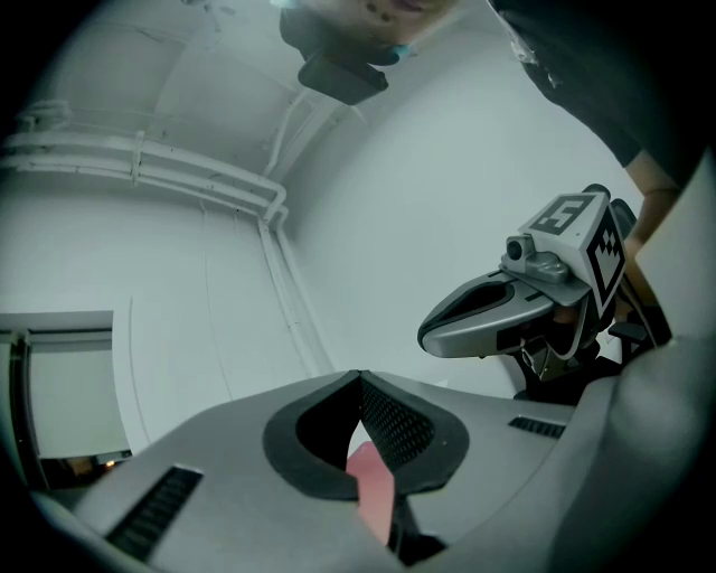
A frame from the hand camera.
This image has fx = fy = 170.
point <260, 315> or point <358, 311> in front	Point <260, 315>.
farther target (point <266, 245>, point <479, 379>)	Point <266, 245>.
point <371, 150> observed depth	1.4 metres.
